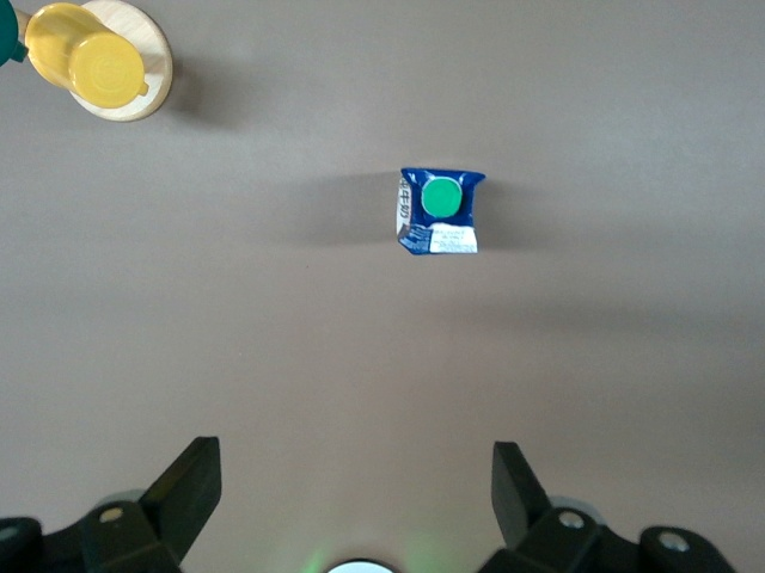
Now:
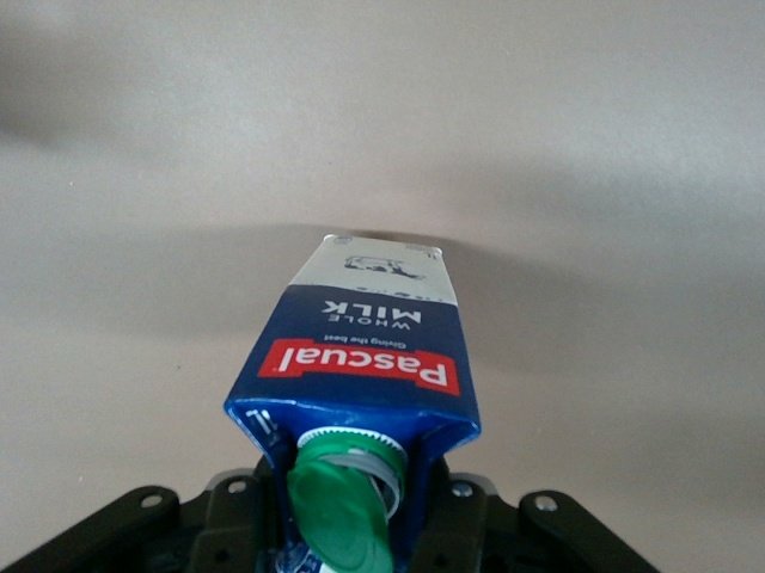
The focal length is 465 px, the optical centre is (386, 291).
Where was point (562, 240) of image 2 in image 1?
[546, 163]
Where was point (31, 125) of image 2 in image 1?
[225, 119]
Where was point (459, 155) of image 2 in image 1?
[478, 115]
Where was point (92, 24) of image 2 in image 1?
[263, 58]
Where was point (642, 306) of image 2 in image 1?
[602, 202]
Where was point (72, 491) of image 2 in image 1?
[236, 363]
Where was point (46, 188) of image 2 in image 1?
[230, 156]
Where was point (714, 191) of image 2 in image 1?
[636, 124]
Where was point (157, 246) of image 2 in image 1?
[296, 187]
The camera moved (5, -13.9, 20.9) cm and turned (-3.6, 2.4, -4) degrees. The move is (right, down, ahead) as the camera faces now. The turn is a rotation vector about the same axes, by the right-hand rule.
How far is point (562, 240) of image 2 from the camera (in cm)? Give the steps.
Match in image 1: (546, 163)
Lens distortion: small
Corrected for the turn = (546, 163) rotated by (3.6, -2.4, 4) degrees = (537, 144)
Disparity in y = 144 - 240 = -96 px
Pixels from centre = 144 - 291 = -147 px
Depth = (focal length * move down - pixels from centre * move ahead) / disparity = (465 * (-13.9) - (-147) * 20.9) / (-96) = (-6463.5 - (-3072.3)) / (-96) = -3391.2 / (-96) = 35.3 cm
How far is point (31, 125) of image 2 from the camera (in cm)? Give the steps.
Match in image 1: (225, 119)
Lens distortion: small
Corrected for the turn = (225, 119) rotated by (3.6, -2.4, 4) degrees = (212, 70)
Disparity in x = 212 - 31 = 181 px
Pixels from centre = 212 - 386 = -174 px
Depth = (focal length * move right - pixels from centre * move ahead) / disparity = (465 * 5 - (-174) * 20.9) / 181 = (2325 - (-3636.6)) / 181 = 5961.6 / 181 = 32.9 cm
